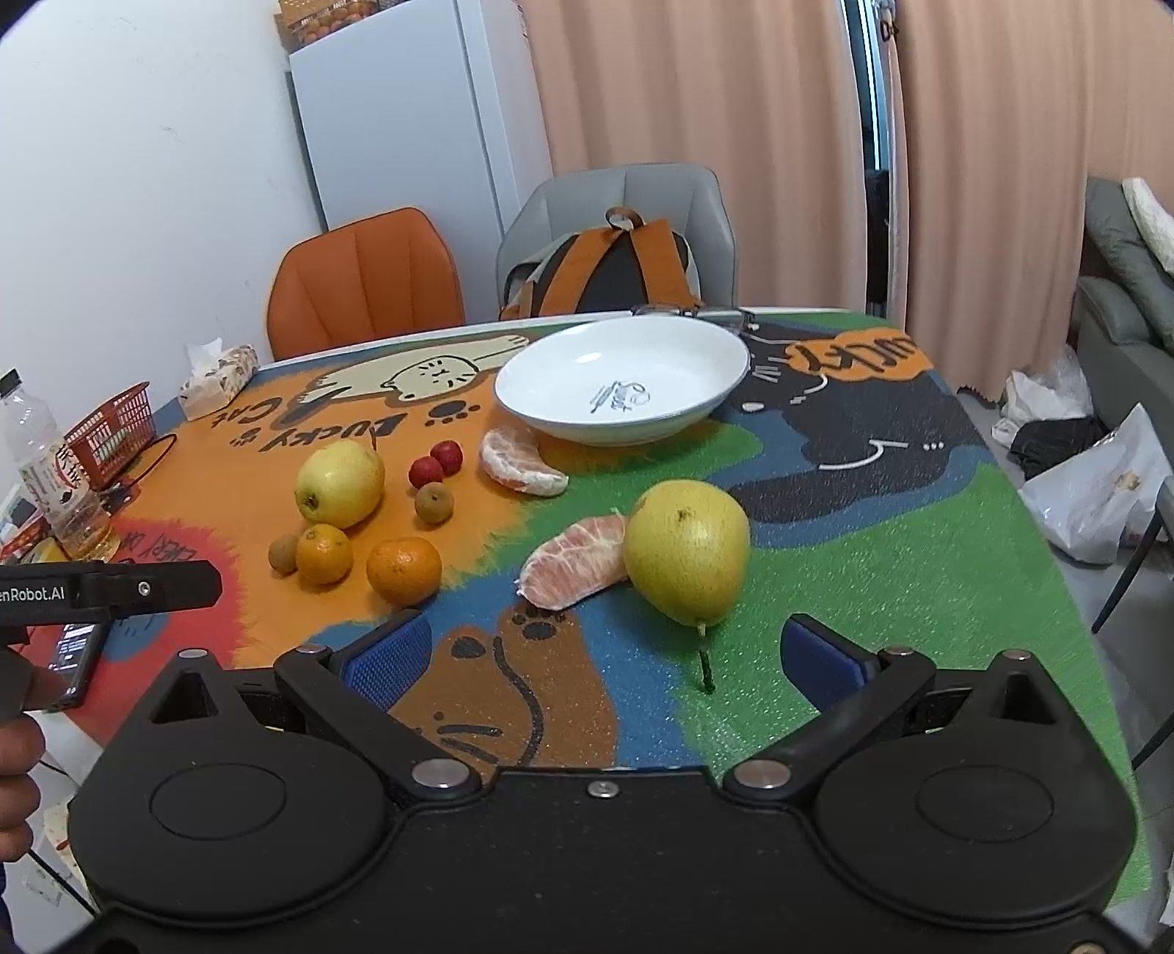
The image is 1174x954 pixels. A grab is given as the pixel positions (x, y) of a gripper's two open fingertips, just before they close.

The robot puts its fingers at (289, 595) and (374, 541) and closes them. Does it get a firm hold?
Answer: Yes

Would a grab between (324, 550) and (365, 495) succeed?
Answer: No

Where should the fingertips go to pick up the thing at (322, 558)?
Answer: [[311, 600], [352, 536]]

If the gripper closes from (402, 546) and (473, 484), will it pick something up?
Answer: Yes

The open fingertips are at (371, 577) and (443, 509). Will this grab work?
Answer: No

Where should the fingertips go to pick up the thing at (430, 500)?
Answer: [[406, 526], [469, 500]]

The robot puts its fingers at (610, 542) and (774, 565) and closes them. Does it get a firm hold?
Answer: Yes

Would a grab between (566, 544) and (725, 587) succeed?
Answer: No

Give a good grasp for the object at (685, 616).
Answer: [[605, 557], [765, 597]]

